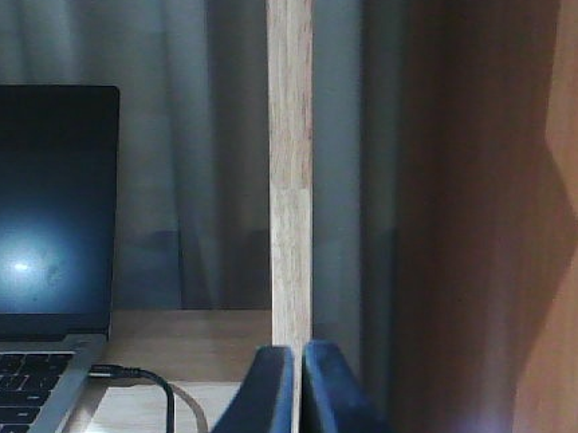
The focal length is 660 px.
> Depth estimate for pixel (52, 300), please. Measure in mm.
Around 554mm.
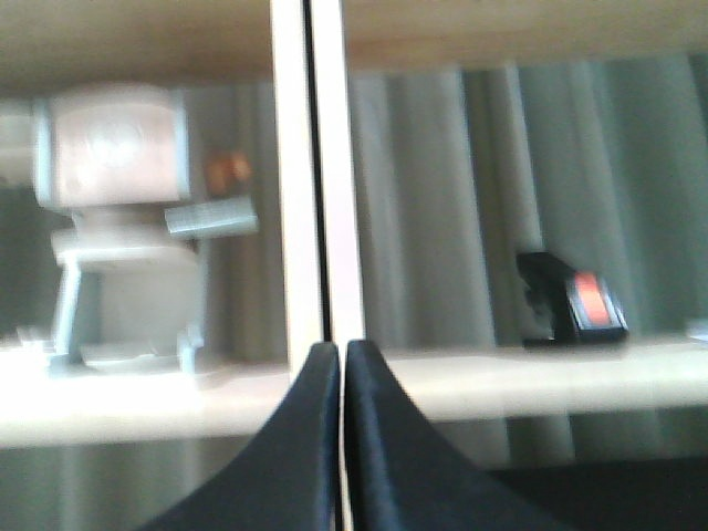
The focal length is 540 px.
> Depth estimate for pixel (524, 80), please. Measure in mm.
Around 707mm.
